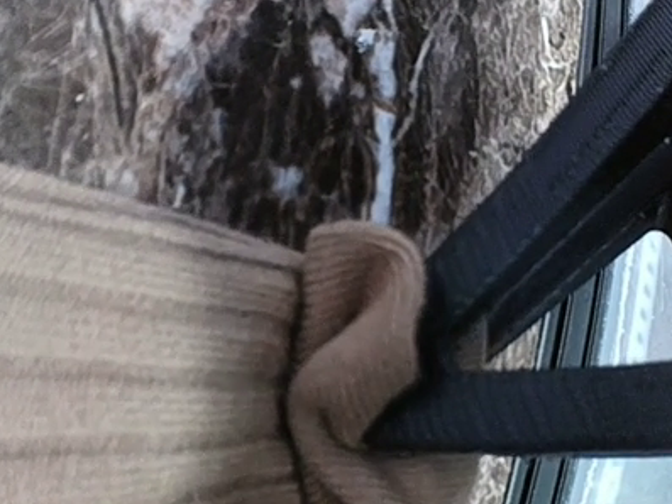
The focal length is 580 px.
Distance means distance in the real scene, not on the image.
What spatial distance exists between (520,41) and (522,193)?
0.083 metres

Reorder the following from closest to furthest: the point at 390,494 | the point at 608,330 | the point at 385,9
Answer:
the point at 390,494, the point at 385,9, the point at 608,330

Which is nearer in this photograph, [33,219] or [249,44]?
[33,219]

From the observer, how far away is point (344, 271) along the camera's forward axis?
0.079 m

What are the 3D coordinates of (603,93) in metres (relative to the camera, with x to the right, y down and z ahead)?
(0.033, -0.021, 0.067)

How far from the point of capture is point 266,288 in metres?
0.077

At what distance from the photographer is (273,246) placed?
78 mm

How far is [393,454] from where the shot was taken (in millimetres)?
74

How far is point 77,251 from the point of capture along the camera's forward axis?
5.6 cm

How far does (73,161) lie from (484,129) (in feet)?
0.295

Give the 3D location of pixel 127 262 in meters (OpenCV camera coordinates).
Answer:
(-0.023, 0.001, 0.061)

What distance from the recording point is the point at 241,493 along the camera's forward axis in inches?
2.81

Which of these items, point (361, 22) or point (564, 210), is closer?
point (564, 210)

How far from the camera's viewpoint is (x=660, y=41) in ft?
0.204

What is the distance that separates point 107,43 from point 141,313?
0.031 m

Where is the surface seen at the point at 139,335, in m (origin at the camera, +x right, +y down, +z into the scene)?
(-0.022, 0.009, 0.062)

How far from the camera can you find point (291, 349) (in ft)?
0.260

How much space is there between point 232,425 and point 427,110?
67 millimetres

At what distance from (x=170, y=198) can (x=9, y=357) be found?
0.026 m

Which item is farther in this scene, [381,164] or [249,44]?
[381,164]

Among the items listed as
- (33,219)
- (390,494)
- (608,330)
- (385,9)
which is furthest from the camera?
(608,330)

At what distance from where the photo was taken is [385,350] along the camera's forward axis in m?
0.072

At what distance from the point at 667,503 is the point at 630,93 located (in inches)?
17.30
